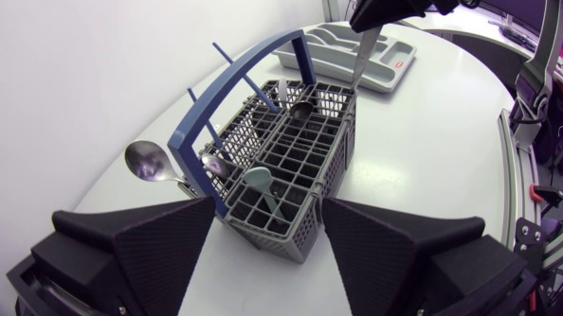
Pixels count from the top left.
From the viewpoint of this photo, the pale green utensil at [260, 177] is 8 inches away.
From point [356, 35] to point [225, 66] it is 19 inches.
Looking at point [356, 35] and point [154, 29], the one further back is point [356, 35].
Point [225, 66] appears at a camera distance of 28 inches.
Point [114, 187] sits 17 inches from the camera.
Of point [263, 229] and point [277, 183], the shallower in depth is point [263, 229].
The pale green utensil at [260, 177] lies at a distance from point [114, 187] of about 19 inches.
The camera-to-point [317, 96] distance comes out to 11 inches.
